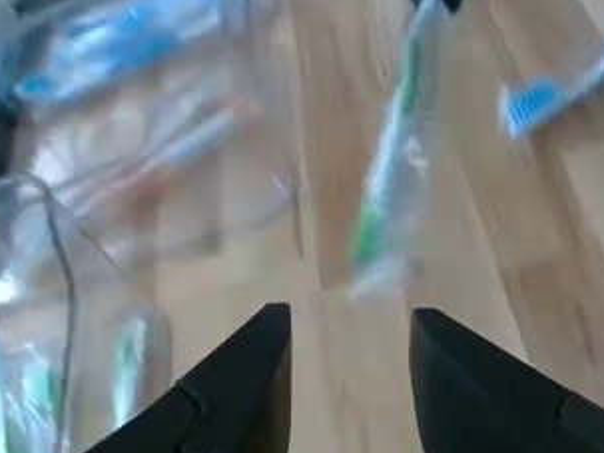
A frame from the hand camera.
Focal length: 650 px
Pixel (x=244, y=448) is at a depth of 6 centimeters.
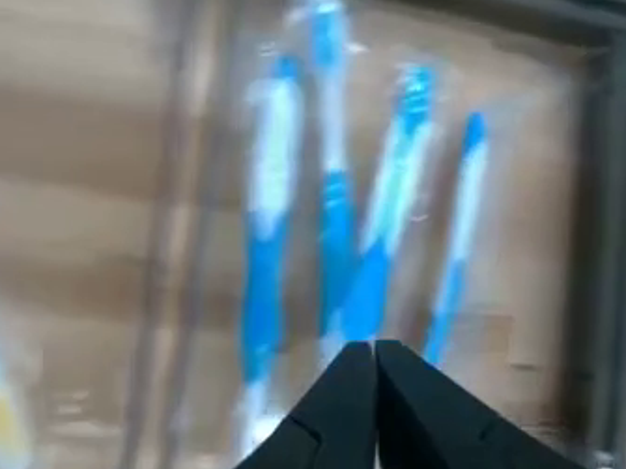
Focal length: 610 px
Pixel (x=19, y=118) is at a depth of 21 centimeters.
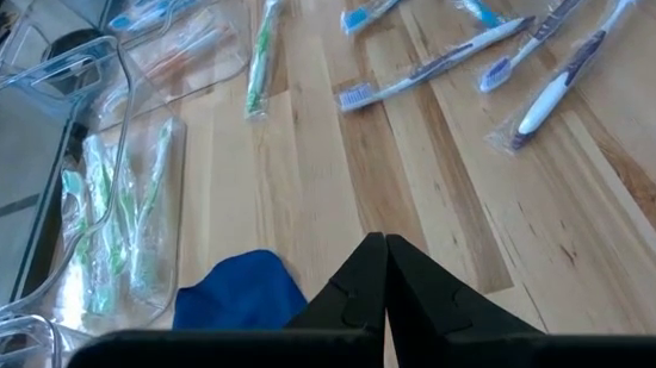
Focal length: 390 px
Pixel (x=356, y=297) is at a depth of 7 centimeters.
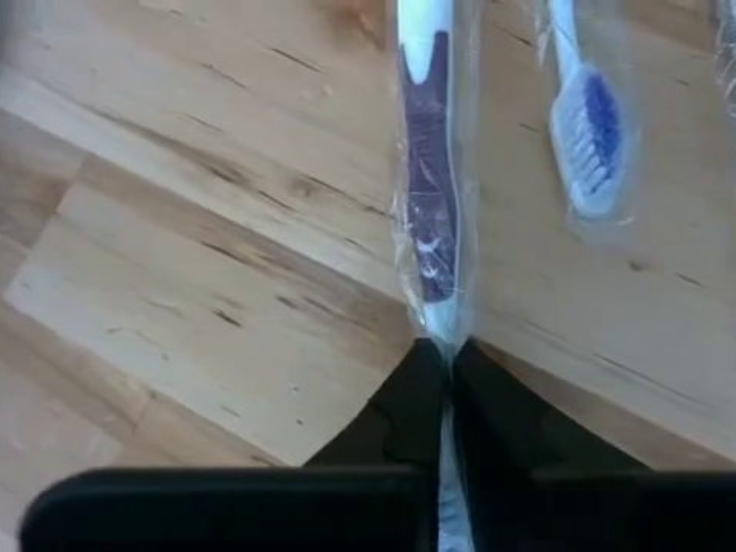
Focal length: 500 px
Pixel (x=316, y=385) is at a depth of 11 centimeters.
